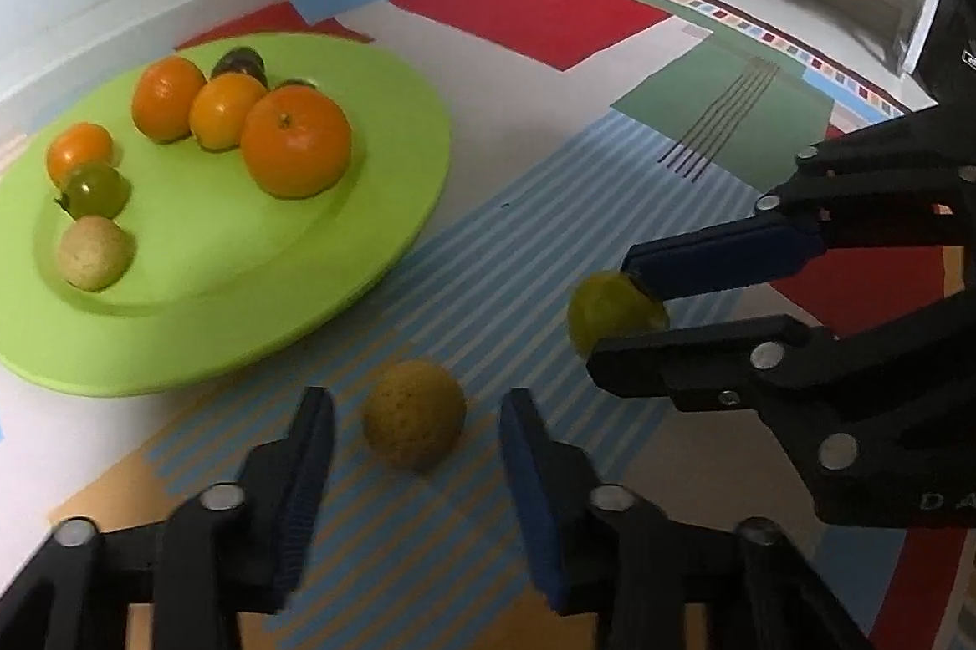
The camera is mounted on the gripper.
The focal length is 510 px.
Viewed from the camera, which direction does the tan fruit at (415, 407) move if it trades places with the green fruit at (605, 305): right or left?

right

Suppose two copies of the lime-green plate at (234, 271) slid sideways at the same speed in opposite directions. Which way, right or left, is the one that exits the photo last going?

right

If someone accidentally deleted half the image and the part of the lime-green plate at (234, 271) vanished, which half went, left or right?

left

